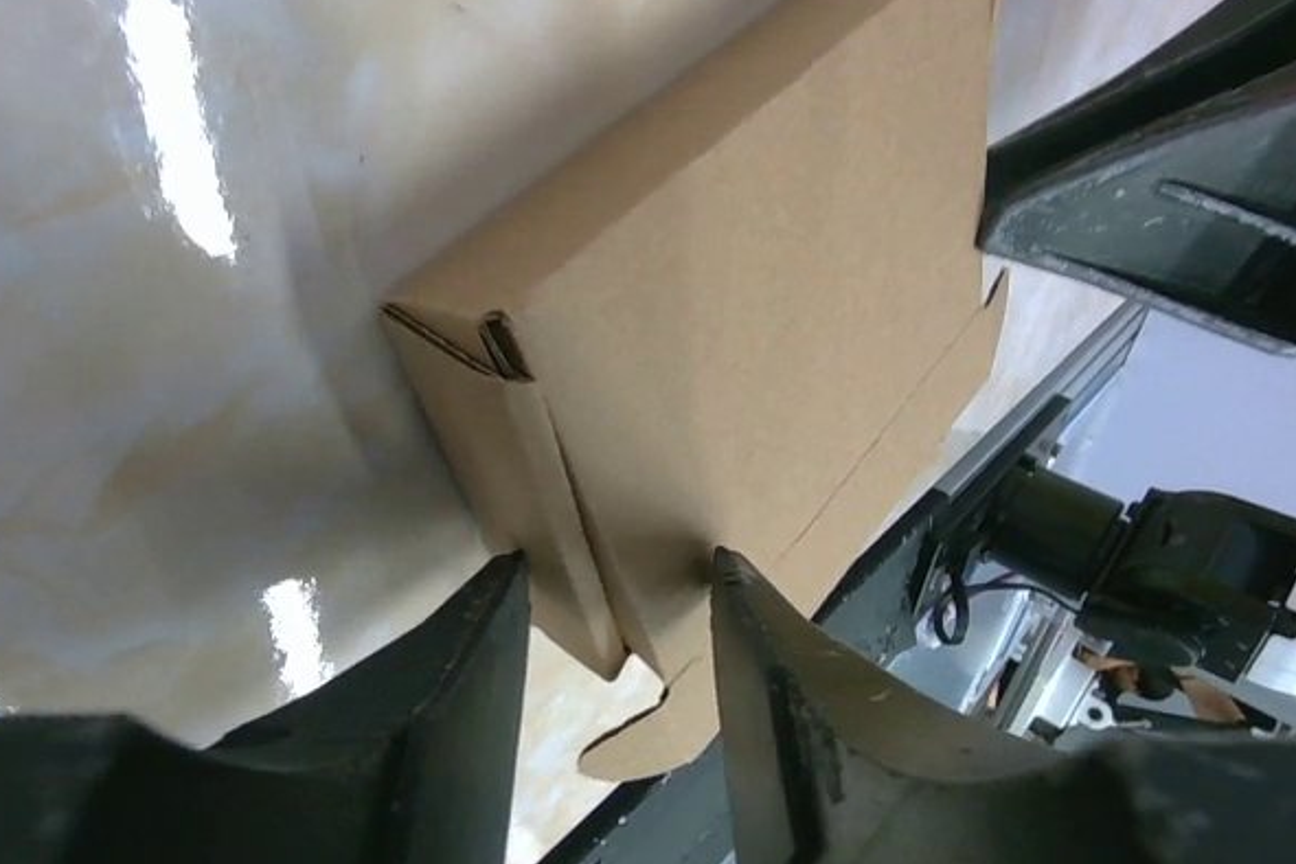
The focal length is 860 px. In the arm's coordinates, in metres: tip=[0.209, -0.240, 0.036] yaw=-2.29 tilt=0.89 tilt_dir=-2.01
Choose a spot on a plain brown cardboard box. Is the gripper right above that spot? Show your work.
Plain brown cardboard box: pixel (720, 334)
Spot straight below the gripper: (617, 572)
Offset right in the picture ≈ 0.018 m
Offset up in the picture ≈ 0.042 m
Picture right, in the arm's axes = (cos(yaw), sin(yaw)) = (cos(-2.29), sin(-2.29)) = (-0.659, -0.752)
Picture up, in the arm's axes = (-sin(yaw), cos(yaw)) = (0.752, -0.659)
Move = offset right × picture right + offset up × picture up = 0.018 × (-0.659, -0.752) + 0.042 × (0.752, -0.659) = (0.020, -0.041) m
Goal = tip + move = (0.209, -0.240) + (0.020, -0.041) = (0.229, -0.281) m
Distance to move = √(0.020² + (-0.041)²) = 0.046 m
Lined up (within 0.02 m)? 0.046 ≥ 0.02, so no
